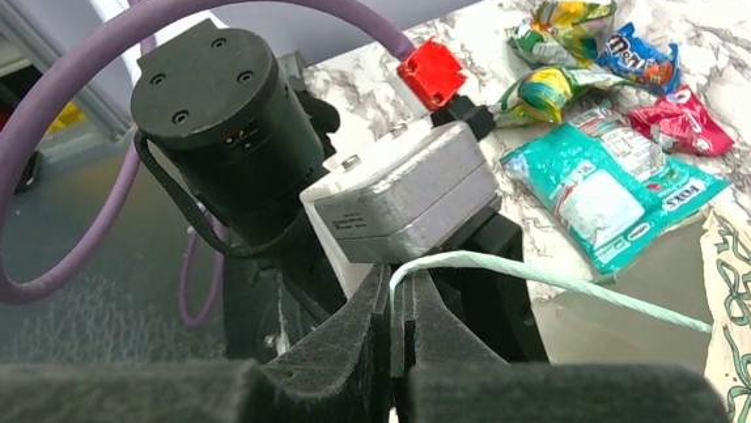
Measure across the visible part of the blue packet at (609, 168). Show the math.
Real size ~ 13.9 cm
Endpoints: (567, 122), (664, 228)
Size in pixels = sqrt((664 - 567)**2 + (228 - 122)**2) = 144 px
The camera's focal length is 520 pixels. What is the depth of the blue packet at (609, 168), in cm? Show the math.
Distance = focal length * real size / size in pixels = 520 * 13.9 / 144 = 50.2 cm
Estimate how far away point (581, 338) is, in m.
0.418
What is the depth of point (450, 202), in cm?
14.5
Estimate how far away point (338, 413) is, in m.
0.046
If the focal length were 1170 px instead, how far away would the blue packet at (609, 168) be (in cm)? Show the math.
Distance = focal length * real size / size in pixels = 1170 * 13.9 / 144 = 112.9 cm
